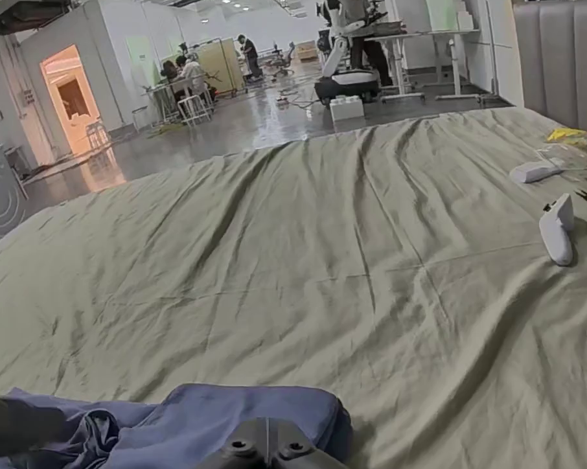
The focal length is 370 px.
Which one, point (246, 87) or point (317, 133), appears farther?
point (246, 87)

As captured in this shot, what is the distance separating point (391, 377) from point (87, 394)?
1.153 ft

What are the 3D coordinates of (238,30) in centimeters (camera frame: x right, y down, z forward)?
(-105.4, -417.7, 672.7)

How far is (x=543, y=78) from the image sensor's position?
0.867 meters

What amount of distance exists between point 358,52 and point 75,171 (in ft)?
14.810

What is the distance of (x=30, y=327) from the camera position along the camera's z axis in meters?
0.528

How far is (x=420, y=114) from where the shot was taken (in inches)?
125.66

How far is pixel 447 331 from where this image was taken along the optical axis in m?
0.362

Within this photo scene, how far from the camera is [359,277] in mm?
475

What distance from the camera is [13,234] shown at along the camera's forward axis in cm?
111.6

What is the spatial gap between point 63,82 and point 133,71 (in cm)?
158.1

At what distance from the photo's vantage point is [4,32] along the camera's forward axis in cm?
485.5

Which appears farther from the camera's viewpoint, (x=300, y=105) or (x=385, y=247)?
(x=300, y=105)

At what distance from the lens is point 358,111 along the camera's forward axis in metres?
3.461

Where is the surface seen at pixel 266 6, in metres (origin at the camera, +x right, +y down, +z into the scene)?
(-0.465, -4.605, 6.541)

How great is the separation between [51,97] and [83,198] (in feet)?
23.236

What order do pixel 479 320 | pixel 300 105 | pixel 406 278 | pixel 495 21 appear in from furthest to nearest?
pixel 300 105 > pixel 495 21 > pixel 406 278 > pixel 479 320

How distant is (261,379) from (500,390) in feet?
0.775

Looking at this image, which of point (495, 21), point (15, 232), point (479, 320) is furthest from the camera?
point (495, 21)

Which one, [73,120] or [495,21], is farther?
[73,120]

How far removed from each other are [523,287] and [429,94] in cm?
409.9

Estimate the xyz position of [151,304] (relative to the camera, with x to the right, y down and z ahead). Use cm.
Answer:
(-21.1, 10.2, 51.3)

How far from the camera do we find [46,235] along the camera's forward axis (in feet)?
3.180
